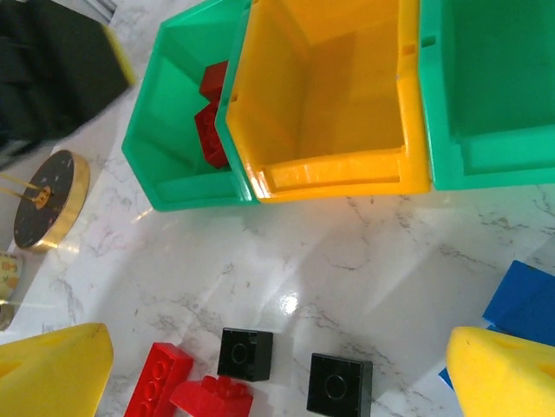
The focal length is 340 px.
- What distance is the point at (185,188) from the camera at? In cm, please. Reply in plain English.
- The camera depth at the point at (185,188) is 29.0 centimetres.
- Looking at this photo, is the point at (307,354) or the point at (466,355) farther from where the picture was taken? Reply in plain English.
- Of the two, the point at (307,354) and the point at (466,355), the farther is the point at (307,354).
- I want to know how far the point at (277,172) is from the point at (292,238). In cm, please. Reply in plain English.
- The real-world distance between the point at (277,172) and the point at (292,238) is approximately 5.8 centimetres.
